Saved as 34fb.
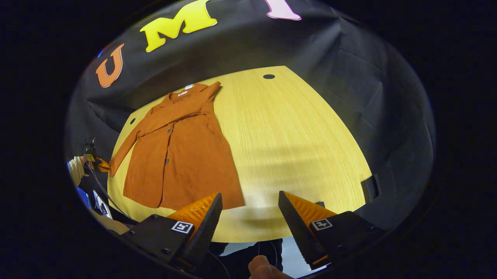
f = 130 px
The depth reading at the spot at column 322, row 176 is 0.24 m.
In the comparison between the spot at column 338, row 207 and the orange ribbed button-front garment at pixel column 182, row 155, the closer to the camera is the spot at column 338, row 207.
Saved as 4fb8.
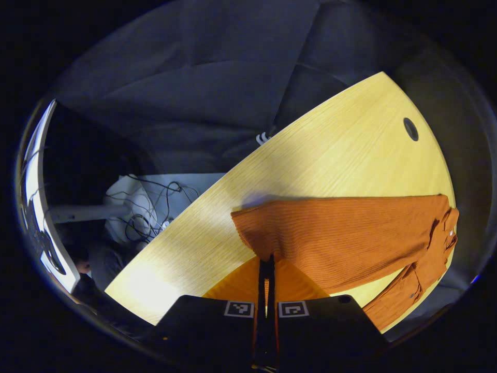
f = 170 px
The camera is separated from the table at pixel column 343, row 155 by 0.16 m.
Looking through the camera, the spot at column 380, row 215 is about 0.16 m away.
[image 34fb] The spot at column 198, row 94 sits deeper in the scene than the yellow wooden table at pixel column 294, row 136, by 0.15 m.
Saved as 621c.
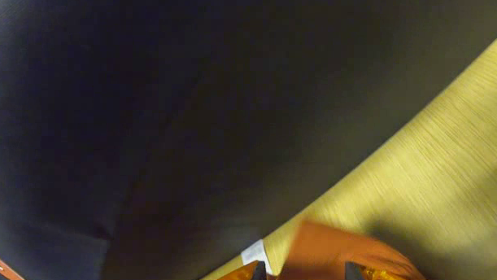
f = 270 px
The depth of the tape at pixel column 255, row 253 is 0.30 m.
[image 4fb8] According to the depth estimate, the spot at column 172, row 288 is 0.14 m from the camera.
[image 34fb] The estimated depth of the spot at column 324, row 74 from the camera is 0.58 m.
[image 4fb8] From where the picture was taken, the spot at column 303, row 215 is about 0.15 m away.
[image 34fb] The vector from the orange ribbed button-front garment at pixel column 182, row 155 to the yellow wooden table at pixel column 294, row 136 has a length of 0.30 m.
